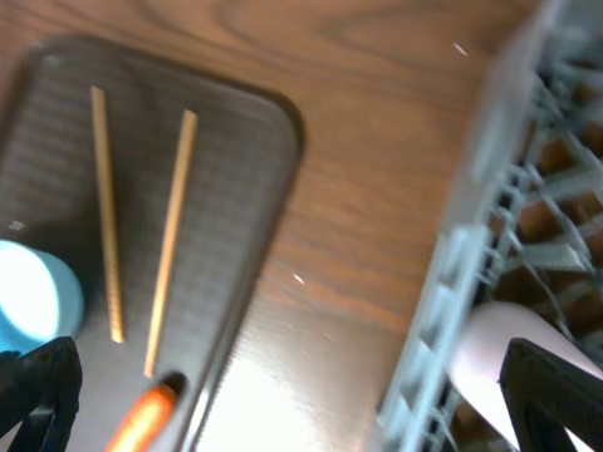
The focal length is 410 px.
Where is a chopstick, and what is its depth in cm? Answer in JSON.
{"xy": [190, 118], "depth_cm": 37.7}
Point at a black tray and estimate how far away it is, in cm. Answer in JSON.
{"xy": [33, 192], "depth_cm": 39.9}
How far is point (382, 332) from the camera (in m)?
0.339
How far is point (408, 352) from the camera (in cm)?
28.6
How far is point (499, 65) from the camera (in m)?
0.316
